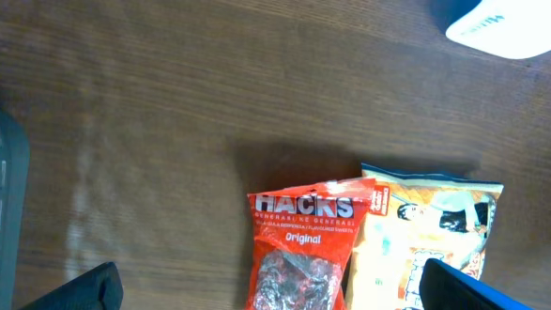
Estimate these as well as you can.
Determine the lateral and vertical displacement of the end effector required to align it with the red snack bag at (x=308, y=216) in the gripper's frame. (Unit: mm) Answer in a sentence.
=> Aligning the claw with the red snack bag at (x=308, y=216) in the gripper's own frame takes 31 mm to the right and 85 mm down.
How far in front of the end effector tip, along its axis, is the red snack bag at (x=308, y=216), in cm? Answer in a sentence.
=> The red snack bag at (x=308, y=216) lies ahead of the gripper tips, along the gripper axis, by 15.5 cm.
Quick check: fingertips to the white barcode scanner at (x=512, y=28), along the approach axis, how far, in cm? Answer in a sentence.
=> The approach-axis offset between the TCP and the white barcode scanner at (x=512, y=28) is 20.3 cm.
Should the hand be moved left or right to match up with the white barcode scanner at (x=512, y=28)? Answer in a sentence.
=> With respect to the fingers, the white barcode scanner at (x=512, y=28) is located on the right.
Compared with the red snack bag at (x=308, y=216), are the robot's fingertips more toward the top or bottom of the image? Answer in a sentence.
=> The robot's fingertips are nearer the bottom of the image than the red snack bag at (x=308, y=216).
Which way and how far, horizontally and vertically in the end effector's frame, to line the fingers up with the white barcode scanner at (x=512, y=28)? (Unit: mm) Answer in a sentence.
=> The alignment correction needed for the white barcode scanner at (x=512, y=28) in the gripper frame is 197 mm to the right and 67 mm up.
